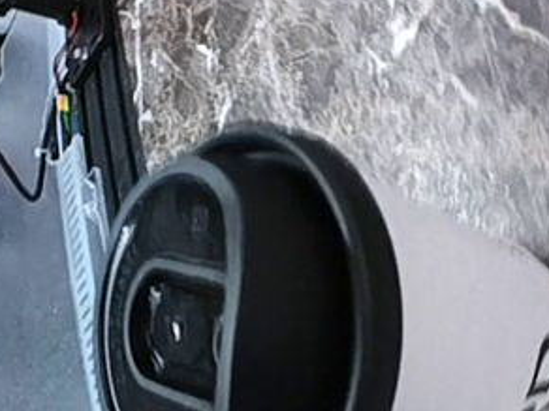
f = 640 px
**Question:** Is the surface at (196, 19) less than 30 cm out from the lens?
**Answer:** No

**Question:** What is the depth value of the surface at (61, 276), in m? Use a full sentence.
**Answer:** The surface at (61, 276) lies at roughly 0.497 m from the camera.

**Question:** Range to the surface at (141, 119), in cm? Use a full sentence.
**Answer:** The distance from the camera to the surface at (141, 119) is 42.7 cm.

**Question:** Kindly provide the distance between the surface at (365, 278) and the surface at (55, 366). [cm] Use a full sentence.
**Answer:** Measured point to point, the surface at (365, 278) and the surface at (55, 366) are 44.2 cm apart.

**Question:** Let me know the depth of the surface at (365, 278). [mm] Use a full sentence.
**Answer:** The camera sees the surface at (365, 278) at a depth of 105 mm.

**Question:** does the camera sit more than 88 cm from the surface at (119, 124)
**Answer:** No

